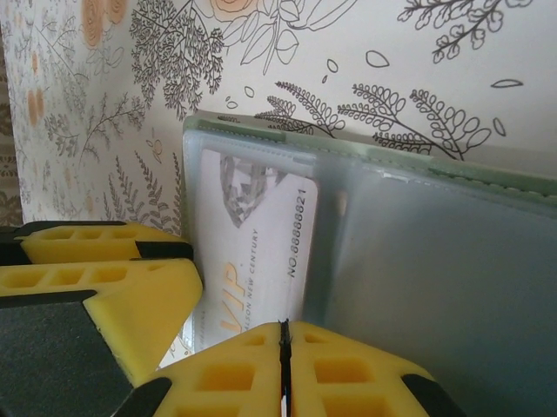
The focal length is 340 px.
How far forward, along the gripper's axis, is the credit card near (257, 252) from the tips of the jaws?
2.1 centimetres
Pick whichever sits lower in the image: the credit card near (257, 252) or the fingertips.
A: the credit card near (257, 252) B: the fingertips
B
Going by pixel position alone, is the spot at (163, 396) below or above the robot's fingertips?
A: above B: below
B
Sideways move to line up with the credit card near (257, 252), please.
0.8 centimetres to the left
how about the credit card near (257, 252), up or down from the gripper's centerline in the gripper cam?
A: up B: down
A
